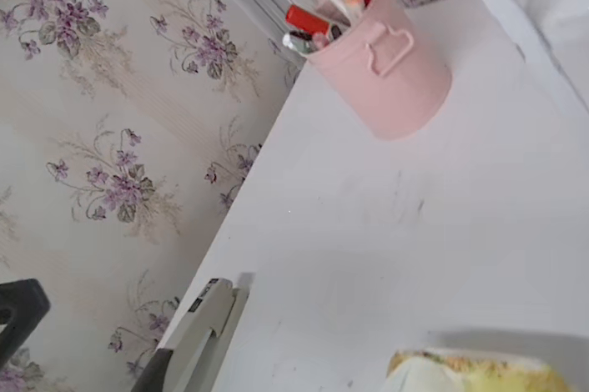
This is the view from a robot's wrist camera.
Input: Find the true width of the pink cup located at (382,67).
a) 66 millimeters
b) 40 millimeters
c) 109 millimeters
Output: c
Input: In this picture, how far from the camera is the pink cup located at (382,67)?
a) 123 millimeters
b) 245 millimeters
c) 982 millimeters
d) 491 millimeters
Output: d
